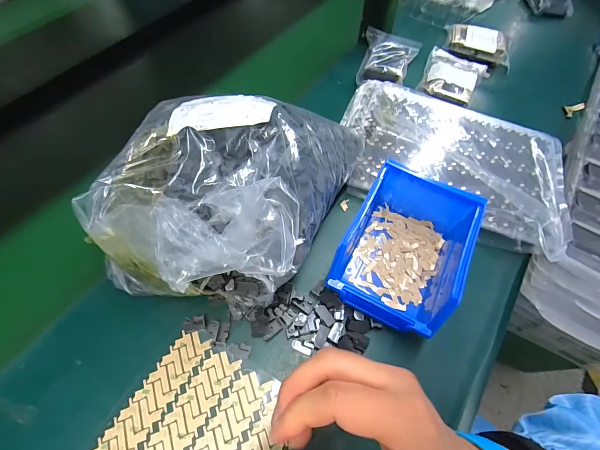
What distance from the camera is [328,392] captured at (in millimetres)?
154

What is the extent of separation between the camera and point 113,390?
0.28 metres

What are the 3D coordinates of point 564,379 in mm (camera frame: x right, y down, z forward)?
(844, 493, 1026)

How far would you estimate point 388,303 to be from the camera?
0.33 metres

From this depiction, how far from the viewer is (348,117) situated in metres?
0.45

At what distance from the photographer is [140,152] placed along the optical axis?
29.0 cm

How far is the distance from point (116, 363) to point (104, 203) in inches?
5.76

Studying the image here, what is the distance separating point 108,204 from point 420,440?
26.7 cm

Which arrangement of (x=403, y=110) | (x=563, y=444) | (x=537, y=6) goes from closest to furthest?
(x=563, y=444) → (x=403, y=110) → (x=537, y=6)

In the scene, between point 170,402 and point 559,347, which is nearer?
point 170,402

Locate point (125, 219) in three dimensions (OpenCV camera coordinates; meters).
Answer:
(-0.138, -0.004, 0.255)

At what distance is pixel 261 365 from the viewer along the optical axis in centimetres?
30.0

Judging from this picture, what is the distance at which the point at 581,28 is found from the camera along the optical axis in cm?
60.8

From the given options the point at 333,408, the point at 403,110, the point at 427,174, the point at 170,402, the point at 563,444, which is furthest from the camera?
the point at 403,110

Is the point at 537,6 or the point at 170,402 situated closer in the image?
the point at 170,402

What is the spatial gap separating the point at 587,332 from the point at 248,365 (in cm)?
41.1

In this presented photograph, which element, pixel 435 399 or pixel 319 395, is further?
pixel 435 399

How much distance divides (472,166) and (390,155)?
0.10 m

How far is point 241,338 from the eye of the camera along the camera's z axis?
30.6 cm

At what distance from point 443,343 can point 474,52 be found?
1.607 feet

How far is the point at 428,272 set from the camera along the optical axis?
341mm

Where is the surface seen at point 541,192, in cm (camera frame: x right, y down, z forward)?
(29.0, -3.9, 38.5)

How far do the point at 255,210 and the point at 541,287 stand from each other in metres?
0.36
